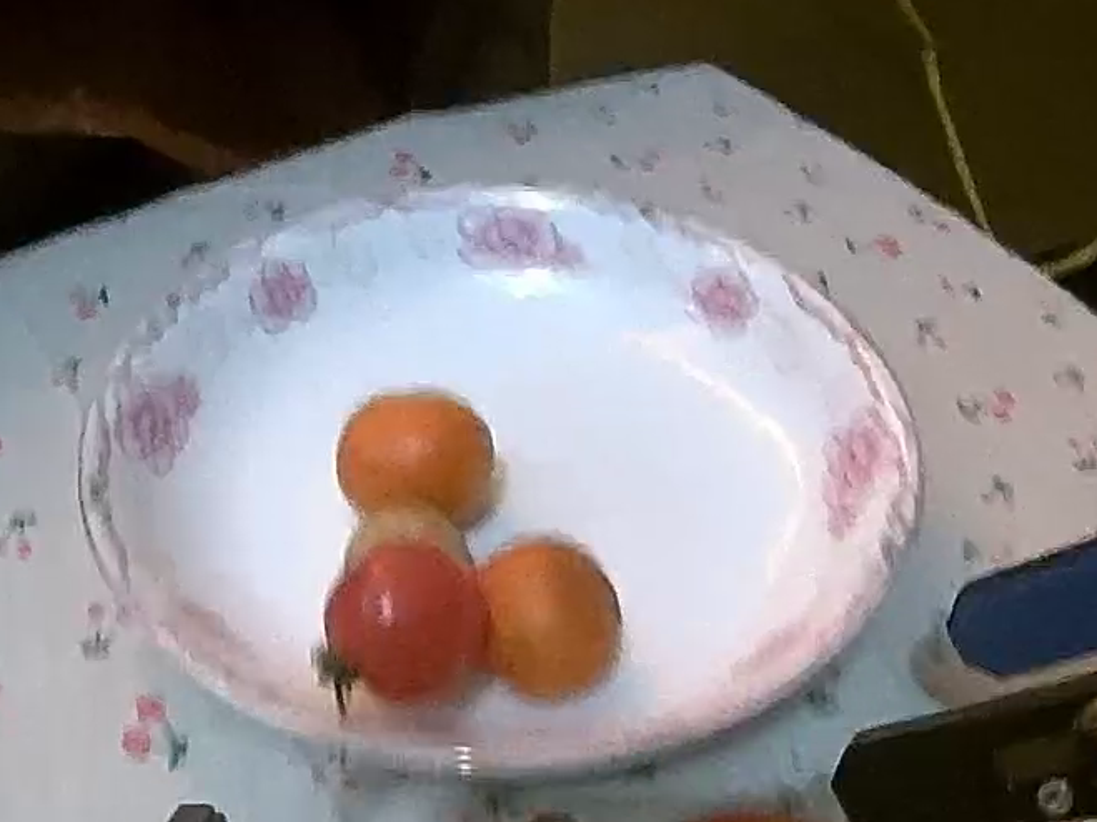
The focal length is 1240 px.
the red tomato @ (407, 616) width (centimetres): 3.0
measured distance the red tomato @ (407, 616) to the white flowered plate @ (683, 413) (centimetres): 11.7
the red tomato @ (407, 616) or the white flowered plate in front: red tomato
